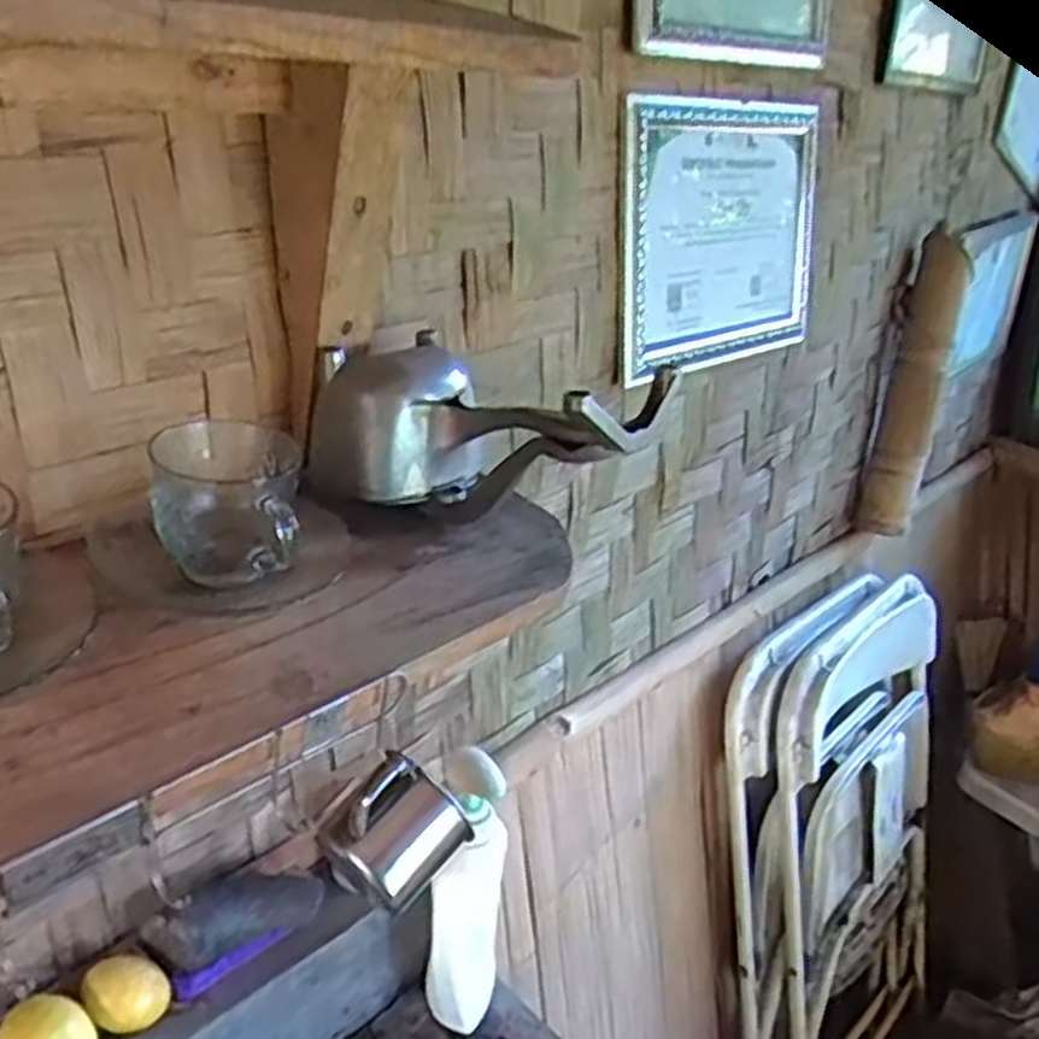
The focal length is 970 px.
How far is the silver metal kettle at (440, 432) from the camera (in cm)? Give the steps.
Endpoints: (317, 373), (658, 425)
Physical span: about 21.8 cm
Span in pixels = sqrt((658 - 317)^2 + (425 - 373)^2) = 345 px
Distance = focal length * physical span / span in pixels = 970 * 21.8 / 345 = 61.3 cm
